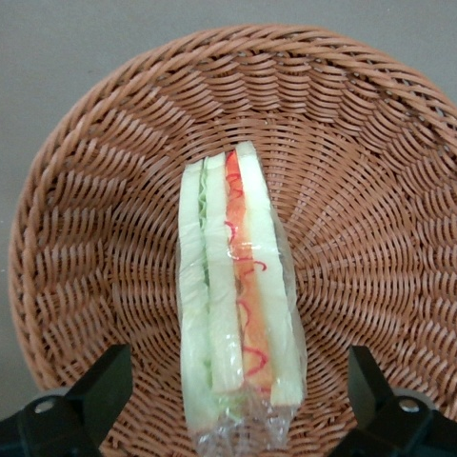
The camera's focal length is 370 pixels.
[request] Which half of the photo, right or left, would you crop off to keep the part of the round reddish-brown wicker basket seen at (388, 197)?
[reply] left
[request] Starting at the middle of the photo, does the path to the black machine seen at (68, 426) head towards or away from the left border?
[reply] towards
